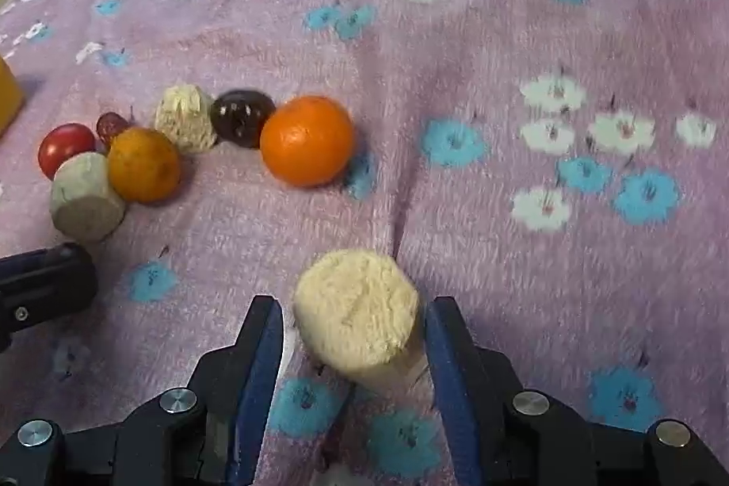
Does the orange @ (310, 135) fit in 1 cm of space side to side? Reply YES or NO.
NO
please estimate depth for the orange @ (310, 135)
16.6 cm
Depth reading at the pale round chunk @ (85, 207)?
17.6 cm
